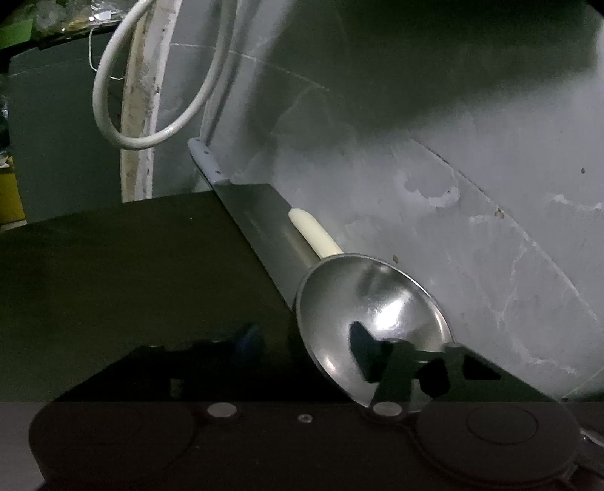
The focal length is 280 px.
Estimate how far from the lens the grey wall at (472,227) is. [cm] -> Estimated at 17.6 cm.
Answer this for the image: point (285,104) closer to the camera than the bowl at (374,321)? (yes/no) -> no
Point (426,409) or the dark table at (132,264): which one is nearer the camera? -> point (426,409)
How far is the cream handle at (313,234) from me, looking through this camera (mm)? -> About 275 mm from the camera.
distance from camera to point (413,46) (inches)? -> Maybe 6.5 in.
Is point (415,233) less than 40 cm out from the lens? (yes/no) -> yes
